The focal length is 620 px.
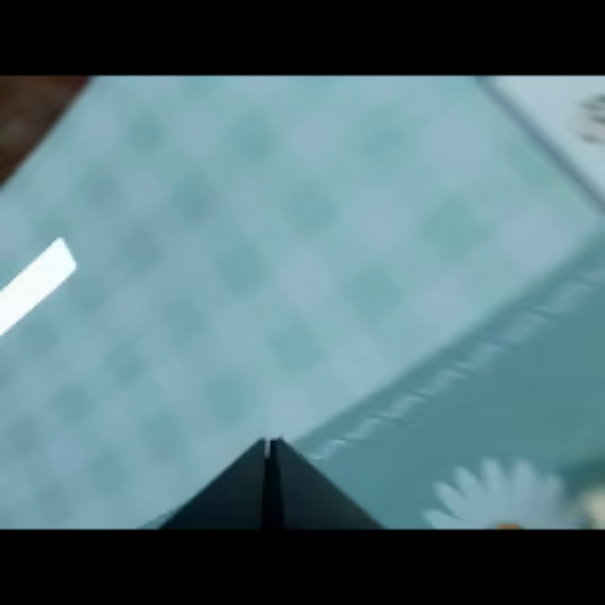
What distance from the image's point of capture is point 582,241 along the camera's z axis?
42.1 centimetres

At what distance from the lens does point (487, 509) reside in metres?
0.440

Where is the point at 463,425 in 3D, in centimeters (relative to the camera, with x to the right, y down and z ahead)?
(14.6, 6.5, 45.1)

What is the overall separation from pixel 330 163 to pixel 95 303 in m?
0.265

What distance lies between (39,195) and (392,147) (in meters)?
0.363

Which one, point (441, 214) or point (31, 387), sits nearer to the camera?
point (441, 214)

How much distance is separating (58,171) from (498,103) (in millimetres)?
413

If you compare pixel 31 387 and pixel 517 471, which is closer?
pixel 517 471

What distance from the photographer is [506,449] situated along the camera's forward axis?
0.437 m

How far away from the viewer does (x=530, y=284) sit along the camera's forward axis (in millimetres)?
434

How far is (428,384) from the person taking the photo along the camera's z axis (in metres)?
0.466

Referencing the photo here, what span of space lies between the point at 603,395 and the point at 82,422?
45.2cm

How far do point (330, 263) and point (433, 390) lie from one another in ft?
0.426

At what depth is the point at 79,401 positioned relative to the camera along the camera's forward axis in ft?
2.011

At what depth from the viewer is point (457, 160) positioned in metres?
0.460

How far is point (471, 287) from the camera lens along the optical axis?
1.488ft

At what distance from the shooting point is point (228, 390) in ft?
1.783

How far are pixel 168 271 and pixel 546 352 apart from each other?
324mm

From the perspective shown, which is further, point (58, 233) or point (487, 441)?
point (58, 233)

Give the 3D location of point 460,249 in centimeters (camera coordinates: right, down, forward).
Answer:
(14.6, -6.4, 45.8)

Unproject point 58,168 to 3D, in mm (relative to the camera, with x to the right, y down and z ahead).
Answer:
(-205, -168, 622)
